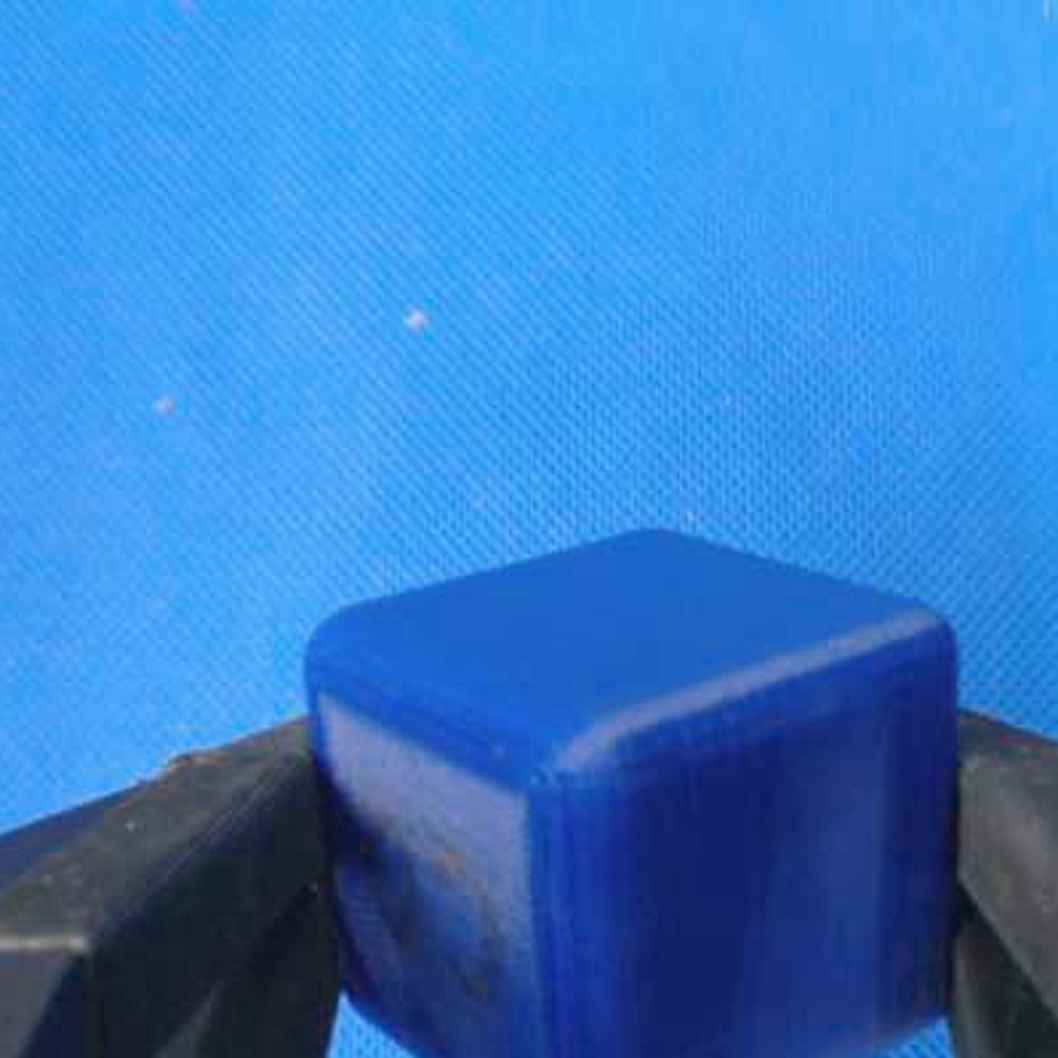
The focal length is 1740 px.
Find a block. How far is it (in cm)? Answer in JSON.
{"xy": [638, 838], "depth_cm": 11.4}
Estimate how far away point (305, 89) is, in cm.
22.3
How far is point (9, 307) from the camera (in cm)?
21.8
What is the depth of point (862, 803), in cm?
12.6
